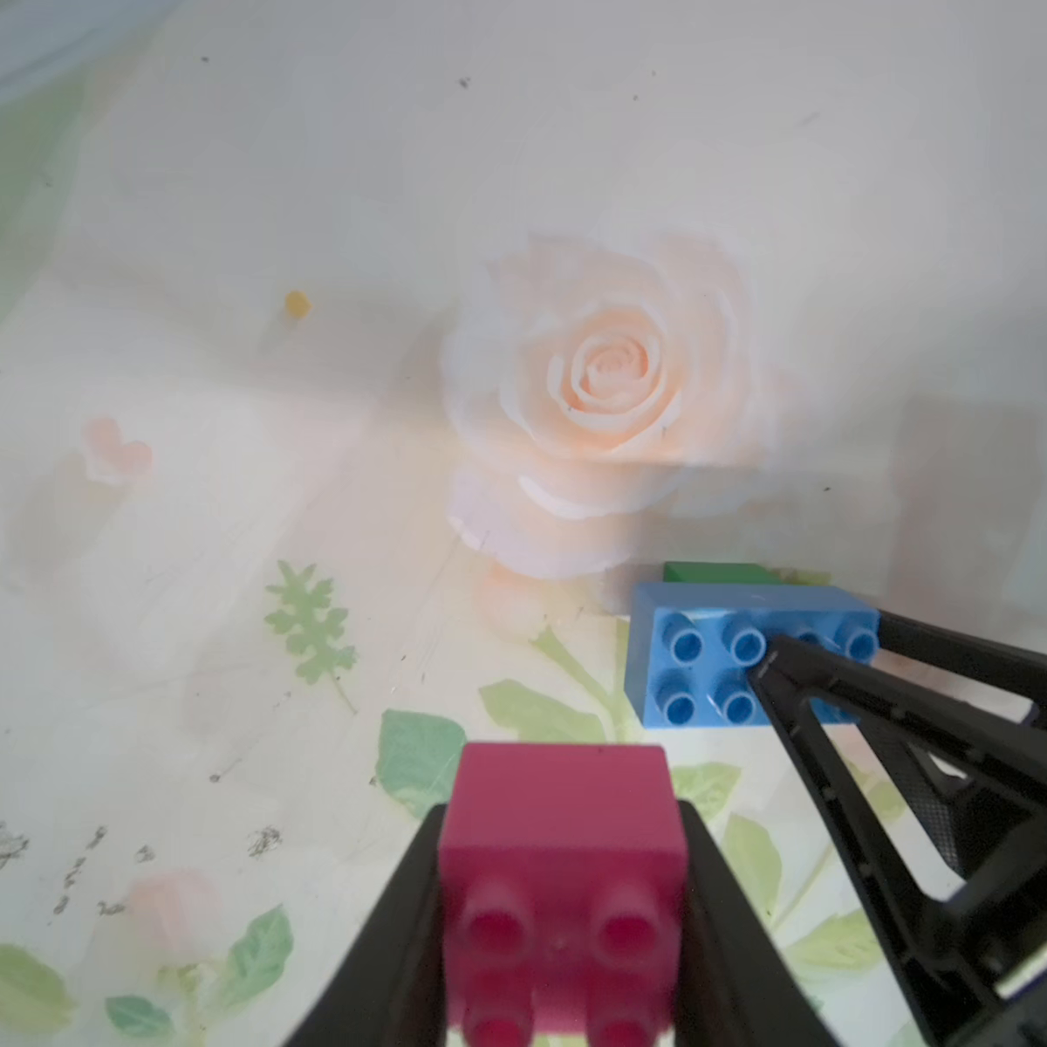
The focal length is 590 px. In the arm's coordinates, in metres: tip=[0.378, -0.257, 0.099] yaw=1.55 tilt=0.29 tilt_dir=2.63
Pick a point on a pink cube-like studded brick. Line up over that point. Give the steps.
Pink cube-like studded brick: pixel (563, 852)
Where the gripper would land: (566, 838)
Gap right in the picture ≈ -0.002 m
Gap up in the picture ≈ 0.013 m (measured in the arm's xy plane; from this camera angle, the point appears below the landing spot)
Picture right, in the arm's axes = (cos(yaw), sin(yaw)) = (cos(1.55), sin(1.55)) = (0.021, 1.000)
Picture up, in the arm's axes = (-sin(yaw), cos(yaw)) = (-1.000, 0.021)
Move = gap right × picture right + gap up × picture up = -0.002 × (0.021, 1.000) + 0.013 × (-1.000, 0.021) = (-0.013, -0.002) m
Goal = tip + move = (0.378, -0.257) + (-0.013, -0.002) = (0.365, -0.259) m
Distance to move = √((-0.013)² + (-0.002)²) = 0.013 m
Lined up before moving (within 0.02 m)? 0.013 < 0.02, so yes
